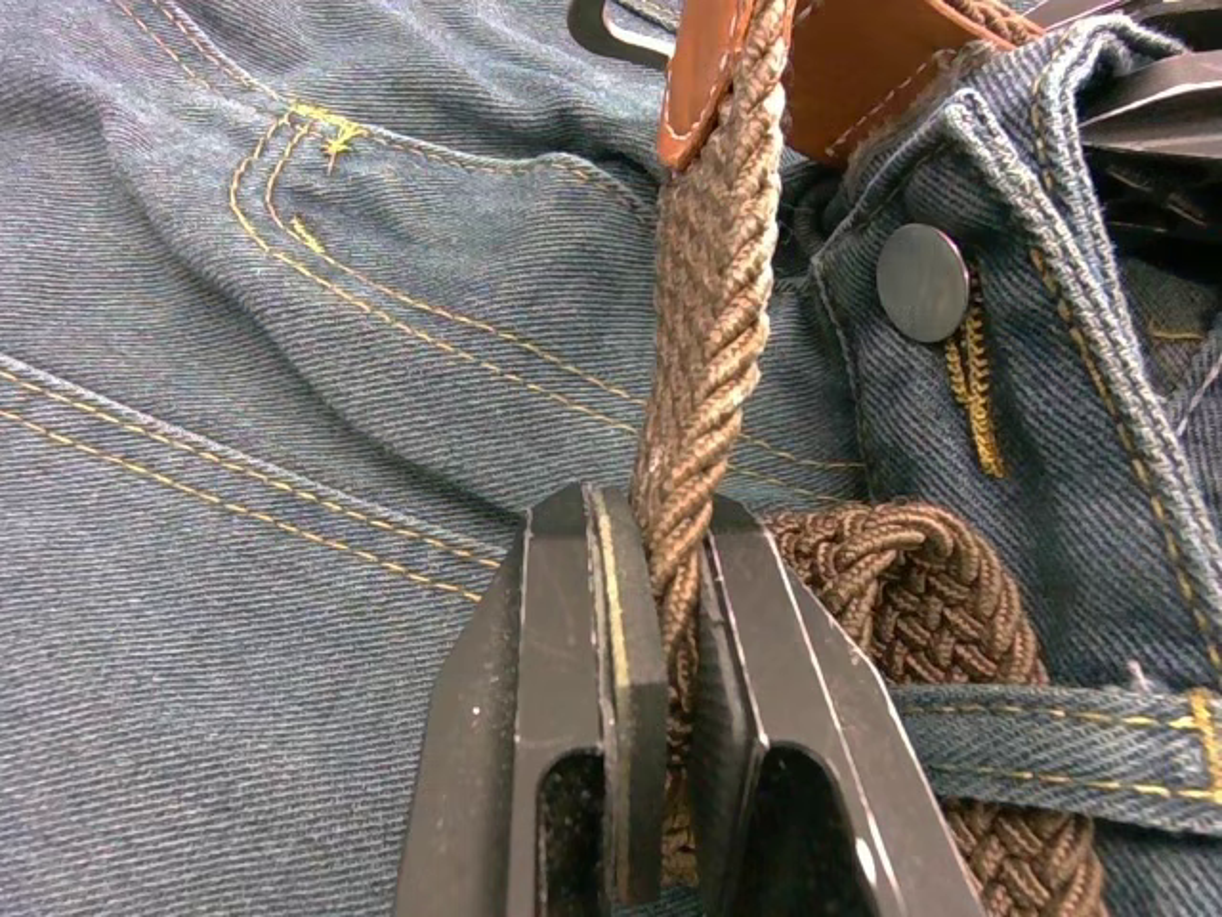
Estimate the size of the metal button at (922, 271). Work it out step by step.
True span ~ 1.7 cm
Opposite edges: (922, 224), (922, 342)
Span in pixels = 342 - 224 = 118 px
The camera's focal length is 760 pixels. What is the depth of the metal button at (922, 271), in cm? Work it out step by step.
Depth = focal length * true span / span in pixels = 760 * 1.7 / 118 = 10.9 cm
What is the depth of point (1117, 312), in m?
0.09
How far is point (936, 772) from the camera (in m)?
0.08
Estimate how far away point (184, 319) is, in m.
0.12
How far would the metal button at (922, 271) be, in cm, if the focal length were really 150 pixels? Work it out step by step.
Depth = focal length * true span / span in pixels = 150 * 1.7 / 118 = 2.2 cm
